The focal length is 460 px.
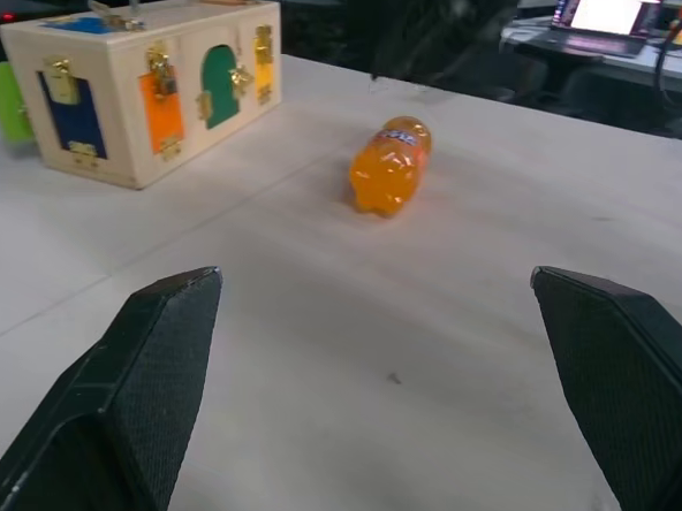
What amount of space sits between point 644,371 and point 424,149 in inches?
13.46

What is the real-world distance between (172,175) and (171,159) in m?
0.015

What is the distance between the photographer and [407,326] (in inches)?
10.05

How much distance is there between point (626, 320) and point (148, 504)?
78 mm

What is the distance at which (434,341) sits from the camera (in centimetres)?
24.4

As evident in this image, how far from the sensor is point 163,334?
0.071 meters

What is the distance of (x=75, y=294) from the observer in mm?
270

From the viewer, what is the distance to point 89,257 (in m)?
0.302

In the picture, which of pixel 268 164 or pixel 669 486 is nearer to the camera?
pixel 669 486

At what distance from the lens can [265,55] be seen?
1.671 ft

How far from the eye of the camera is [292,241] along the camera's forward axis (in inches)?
12.81

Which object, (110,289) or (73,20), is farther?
(73,20)

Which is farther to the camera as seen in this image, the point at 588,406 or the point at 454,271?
the point at 454,271

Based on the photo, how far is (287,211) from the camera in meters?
0.359

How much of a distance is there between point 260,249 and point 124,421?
260mm

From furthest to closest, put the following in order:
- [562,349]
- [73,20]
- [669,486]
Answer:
[73,20] → [562,349] → [669,486]

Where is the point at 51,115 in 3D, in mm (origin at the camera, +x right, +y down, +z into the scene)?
(-232, -112, 356)

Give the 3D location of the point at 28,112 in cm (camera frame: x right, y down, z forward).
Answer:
(-25.4, -11.7, 36.0)

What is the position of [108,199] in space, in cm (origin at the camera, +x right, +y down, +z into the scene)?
(-18.9, -4.6, 36.4)

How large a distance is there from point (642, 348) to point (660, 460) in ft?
0.050

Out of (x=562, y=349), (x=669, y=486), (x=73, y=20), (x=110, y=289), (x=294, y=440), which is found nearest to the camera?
(x=669, y=486)

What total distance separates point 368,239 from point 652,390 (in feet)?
0.880

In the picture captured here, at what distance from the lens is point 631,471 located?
2.68 inches
